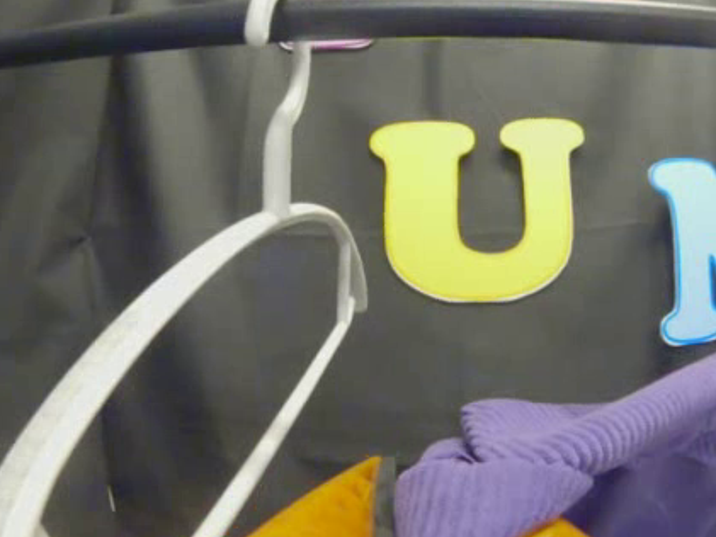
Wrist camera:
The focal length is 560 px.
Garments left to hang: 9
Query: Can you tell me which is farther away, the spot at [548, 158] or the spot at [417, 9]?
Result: The spot at [548, 158] lies farther out.
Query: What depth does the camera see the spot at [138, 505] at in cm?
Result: The spot at [138, 505] sits about 91.1 centimetres away.
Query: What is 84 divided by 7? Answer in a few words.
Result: It is 12
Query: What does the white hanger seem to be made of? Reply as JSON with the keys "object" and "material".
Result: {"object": "white hanger", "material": "plastic"}
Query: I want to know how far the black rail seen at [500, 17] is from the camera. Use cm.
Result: The black rail seen at [500, 17] sits about 15.4 centimetres away.
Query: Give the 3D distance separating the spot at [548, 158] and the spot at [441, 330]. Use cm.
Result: 33.2 centimetres
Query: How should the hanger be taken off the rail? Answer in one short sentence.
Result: Grip it near the hook and lift it up until the hook clears the rail.
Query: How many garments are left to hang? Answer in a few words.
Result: 9 garments
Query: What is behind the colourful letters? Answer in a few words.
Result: A dark, creased sheet
